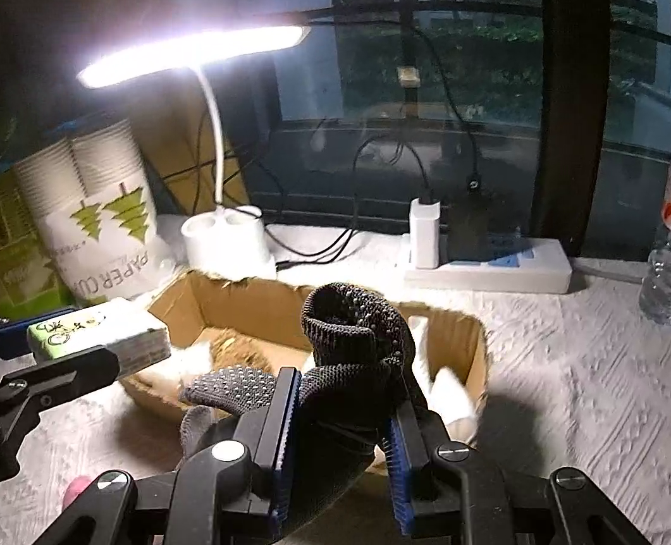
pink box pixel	No pink box in view.
